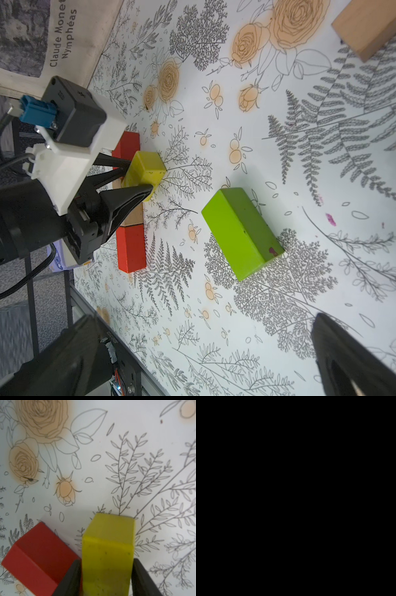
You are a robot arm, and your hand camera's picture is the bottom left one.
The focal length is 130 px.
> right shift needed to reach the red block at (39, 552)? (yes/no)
No.
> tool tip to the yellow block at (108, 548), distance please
2.9 centimetres.
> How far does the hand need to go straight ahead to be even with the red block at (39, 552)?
0.6 centimetres.
